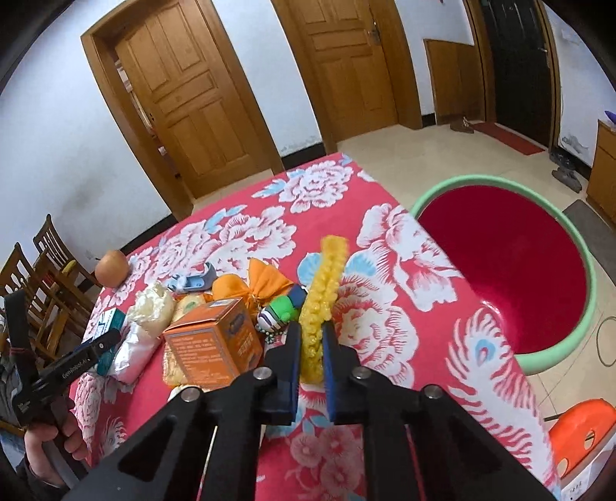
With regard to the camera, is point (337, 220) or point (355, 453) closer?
point (355, 453)

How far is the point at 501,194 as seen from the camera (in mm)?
225

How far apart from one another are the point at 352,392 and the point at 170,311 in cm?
18.9

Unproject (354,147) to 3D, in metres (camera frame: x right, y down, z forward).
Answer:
(0.371, -0.987, 1.728)

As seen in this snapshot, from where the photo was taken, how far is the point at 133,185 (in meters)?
1.405

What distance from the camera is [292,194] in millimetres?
318

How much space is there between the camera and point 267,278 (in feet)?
0.653

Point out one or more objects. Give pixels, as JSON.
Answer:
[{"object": "yellow foam net", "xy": [322, 304]}]

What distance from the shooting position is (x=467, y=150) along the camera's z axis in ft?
4.242

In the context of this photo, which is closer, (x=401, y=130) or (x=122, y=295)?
(x=122, y=295)

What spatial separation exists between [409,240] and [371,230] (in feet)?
0.130

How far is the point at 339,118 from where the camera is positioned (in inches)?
68.67

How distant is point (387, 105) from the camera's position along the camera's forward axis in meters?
1.753

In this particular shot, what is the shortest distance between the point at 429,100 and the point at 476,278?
6.911ft

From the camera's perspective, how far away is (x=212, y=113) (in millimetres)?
1460

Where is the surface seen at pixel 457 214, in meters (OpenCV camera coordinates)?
(0.202, -0.073, 0.270)

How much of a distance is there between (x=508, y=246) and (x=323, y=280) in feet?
1.072

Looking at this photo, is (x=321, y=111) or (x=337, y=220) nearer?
(x=337, y=220)
